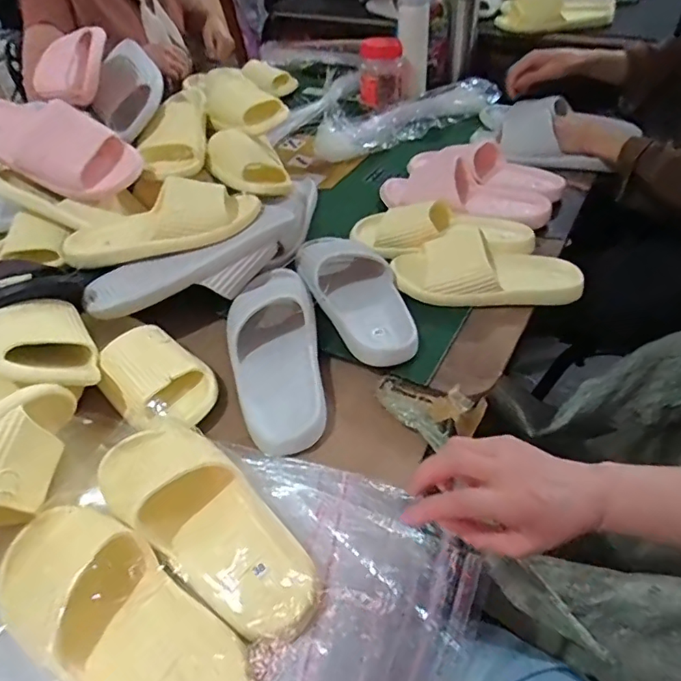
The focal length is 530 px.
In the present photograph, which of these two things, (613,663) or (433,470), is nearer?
(433,470)

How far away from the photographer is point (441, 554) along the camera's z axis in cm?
45.7

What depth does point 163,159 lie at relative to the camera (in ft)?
2.532

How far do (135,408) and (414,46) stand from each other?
96.9cm

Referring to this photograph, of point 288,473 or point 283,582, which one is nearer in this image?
point 283,582

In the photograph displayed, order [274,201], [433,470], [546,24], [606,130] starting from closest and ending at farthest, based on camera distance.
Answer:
1. [433,470]
2. [274,201]
3. [606,130]
4. [546,24]

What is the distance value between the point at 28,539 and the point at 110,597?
115 millimetres

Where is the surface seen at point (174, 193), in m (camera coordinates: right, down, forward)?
(-0.209, -0.184, 0.671)

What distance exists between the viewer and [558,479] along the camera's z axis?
1.332ft

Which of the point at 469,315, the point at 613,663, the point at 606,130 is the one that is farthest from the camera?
the point at 606,130

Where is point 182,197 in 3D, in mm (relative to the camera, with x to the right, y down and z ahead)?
(-199, -180, 670)

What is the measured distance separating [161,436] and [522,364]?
1.129 meters

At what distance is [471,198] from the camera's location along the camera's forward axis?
84.9cm

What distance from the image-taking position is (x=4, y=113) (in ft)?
2.357

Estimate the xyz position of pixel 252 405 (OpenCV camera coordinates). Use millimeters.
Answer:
(-93, 69, 561)

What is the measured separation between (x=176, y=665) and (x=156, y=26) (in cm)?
136.2

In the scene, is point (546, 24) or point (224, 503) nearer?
point (224, 503)

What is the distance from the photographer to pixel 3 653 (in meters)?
0.410

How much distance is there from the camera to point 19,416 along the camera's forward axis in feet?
1.527

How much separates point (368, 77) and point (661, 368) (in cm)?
78.9

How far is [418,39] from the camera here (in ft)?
3.682

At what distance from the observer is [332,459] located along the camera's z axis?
1.781 ft

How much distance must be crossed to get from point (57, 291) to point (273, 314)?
24.5cm
